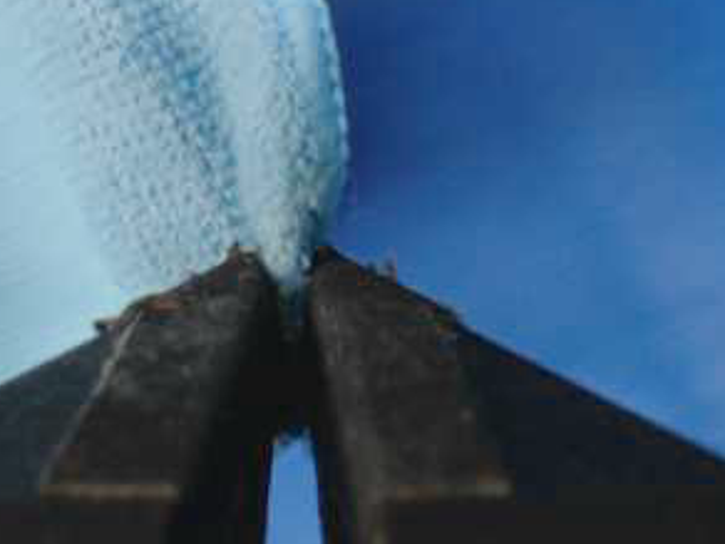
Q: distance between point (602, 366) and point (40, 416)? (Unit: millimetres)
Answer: 152
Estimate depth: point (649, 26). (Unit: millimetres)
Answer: 247
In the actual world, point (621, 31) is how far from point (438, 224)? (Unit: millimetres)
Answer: 42
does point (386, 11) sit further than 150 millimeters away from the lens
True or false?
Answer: True
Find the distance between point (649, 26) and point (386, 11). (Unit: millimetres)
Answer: 41
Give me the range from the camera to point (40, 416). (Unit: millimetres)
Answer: 98
